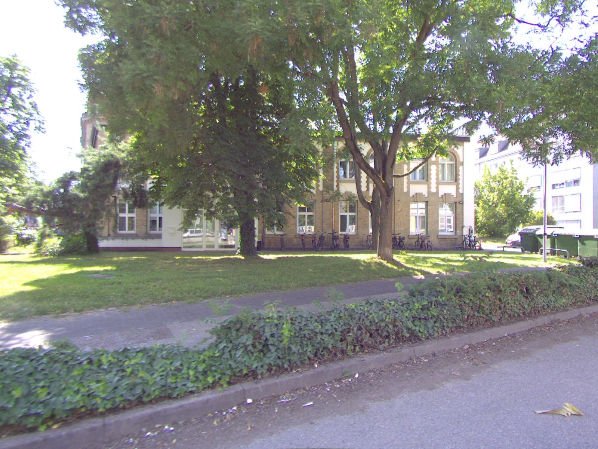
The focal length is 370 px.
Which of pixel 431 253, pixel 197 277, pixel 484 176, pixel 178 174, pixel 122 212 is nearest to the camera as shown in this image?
pixel 197 277

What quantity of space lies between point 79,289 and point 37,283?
1.59 m

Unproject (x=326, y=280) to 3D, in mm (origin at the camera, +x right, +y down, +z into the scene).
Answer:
(680, 1291, 8821)

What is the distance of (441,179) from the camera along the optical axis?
1005 inches

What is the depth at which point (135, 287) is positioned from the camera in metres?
7.86

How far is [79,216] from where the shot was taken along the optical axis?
1777 cm

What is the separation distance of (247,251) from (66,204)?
8.68 m

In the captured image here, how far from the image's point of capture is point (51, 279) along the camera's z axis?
9.22 m

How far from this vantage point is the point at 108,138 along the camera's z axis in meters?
10.8

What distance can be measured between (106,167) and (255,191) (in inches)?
355

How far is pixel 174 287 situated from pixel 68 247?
46.4 feet

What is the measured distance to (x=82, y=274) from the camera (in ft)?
33.8

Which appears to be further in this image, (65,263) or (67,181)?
(67,181)

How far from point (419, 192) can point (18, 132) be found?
2945 cm

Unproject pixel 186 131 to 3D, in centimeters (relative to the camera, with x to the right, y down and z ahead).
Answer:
(-263, -209, 884)

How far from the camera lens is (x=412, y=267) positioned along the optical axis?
35.0 ft

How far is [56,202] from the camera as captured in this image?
17325mm

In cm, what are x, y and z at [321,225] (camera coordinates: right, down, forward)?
(156, 10, 2505)

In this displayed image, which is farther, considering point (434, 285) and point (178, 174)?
point (178, 174)

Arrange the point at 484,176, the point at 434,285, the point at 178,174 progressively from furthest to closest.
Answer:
the point at 484,176 → the point at 178,174 → the point at 434,285

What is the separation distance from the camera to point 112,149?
18.1 metres

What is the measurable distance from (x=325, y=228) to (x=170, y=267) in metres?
14.5

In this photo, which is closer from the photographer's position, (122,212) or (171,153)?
(171,153)
